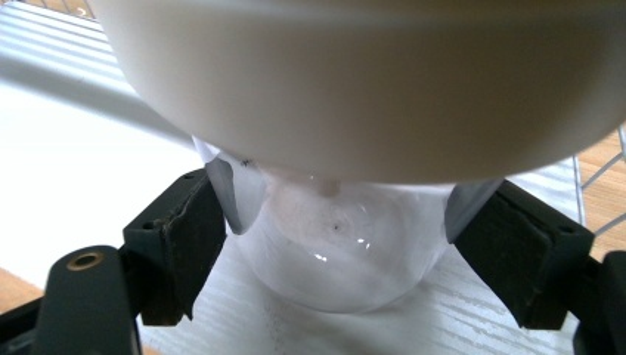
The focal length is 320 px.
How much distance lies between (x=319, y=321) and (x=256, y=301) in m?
0.02

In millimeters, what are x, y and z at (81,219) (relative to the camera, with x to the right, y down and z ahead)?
(-94, 17, 130)

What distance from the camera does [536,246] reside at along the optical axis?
6.6cm

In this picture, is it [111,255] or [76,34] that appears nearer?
[111,255]

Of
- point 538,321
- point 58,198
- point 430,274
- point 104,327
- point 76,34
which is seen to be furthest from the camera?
point 76,34

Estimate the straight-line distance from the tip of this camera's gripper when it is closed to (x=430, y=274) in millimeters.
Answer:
40

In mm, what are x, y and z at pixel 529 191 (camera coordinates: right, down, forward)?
(94, 6, 139)

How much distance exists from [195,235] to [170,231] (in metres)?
0.01

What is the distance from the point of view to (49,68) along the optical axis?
0.632ft

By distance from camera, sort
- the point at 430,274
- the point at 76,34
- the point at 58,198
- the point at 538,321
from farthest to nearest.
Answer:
the point at 76,34
the point at 58,198
the point at 430,274
the point at 538,321

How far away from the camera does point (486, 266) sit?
3.16 inches

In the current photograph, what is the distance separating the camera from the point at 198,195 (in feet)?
0.26

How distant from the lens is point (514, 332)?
10.4 centimetres

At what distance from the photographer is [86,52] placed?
202 mm

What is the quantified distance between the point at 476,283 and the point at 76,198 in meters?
0.16

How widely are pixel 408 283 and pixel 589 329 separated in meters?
0.05

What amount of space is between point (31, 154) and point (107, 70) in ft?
0.22

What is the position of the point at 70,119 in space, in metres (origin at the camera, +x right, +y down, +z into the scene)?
(-0.126, -0.030, 0.166)

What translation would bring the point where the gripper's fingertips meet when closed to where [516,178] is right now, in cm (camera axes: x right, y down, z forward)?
(8.1, -0.6, 2.9)

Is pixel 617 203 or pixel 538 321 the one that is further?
pixel 617 203

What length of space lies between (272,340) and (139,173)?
0.09 metres

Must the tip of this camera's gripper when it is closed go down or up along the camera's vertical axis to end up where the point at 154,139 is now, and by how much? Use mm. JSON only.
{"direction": "up", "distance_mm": 25}

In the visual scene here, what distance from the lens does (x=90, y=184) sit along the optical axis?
0.14 meters

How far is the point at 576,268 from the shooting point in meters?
0.06

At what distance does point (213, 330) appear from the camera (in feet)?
0.34

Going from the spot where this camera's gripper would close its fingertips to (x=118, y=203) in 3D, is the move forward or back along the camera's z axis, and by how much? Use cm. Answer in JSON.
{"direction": "forward", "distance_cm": 2.2}
